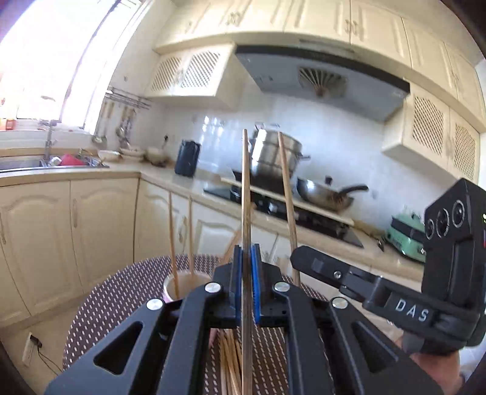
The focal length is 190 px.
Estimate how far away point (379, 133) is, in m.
0.916
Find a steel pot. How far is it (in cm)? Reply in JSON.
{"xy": [273, 158], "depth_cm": 84.6}
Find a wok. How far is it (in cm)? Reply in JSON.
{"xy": [325, 194], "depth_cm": 73.6}
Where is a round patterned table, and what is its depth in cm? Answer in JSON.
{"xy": [121, 298], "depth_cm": 24.5}
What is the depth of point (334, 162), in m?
1.061
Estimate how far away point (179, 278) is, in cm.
22.7
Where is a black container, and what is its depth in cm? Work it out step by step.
Position in the image: (186, 158)
Edge pixels: (177, 155), (198, 161)
Span in pixels = sqrt((198 - 177)^2 + (161 - 155)^2) = 22 px
True span ≈ 13.4 cm
Depth = focal length * true span / span in pixels = 190 * 13.4 / 22 = 115.7 cm
